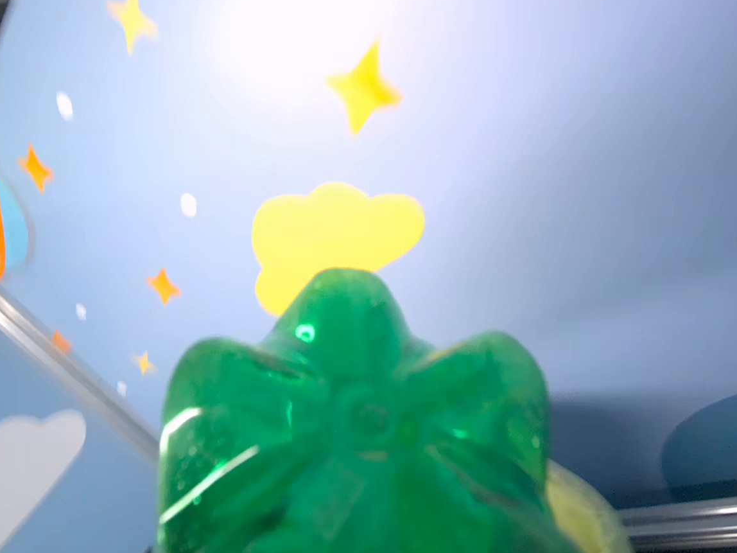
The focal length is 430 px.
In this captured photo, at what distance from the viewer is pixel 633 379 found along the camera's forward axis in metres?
0.476

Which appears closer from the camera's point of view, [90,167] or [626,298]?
[626,298]

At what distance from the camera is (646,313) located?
1.407ft

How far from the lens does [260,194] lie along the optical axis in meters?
0.456

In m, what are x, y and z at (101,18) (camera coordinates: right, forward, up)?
(-0.261, 0.386, 0.235)

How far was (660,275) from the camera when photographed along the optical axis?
0.404 m

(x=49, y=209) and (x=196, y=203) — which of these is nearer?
(x=196, y=203)

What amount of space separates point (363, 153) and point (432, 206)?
0.268 ft

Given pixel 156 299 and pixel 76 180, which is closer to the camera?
pixel 76 180

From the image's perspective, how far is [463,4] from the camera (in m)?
0.314

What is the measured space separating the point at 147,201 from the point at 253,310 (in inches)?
7.20

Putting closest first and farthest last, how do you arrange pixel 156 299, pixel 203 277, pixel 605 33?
pixel 605 33
pixel 203 277
pixel 156 299

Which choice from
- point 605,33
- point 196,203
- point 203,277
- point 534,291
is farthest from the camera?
point 203,277

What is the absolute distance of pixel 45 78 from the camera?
1.439ft

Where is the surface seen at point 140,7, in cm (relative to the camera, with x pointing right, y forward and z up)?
(-21.3, 37.0, 23.4)

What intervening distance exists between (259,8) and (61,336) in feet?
2.207

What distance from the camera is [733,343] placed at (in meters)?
0.424

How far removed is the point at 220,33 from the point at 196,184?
0.526 ft

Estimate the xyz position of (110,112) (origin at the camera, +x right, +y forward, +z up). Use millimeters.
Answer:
(-283, 442, 168)

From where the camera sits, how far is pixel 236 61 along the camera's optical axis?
0.377m

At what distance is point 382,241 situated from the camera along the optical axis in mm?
453

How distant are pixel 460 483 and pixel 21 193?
0.690 metres
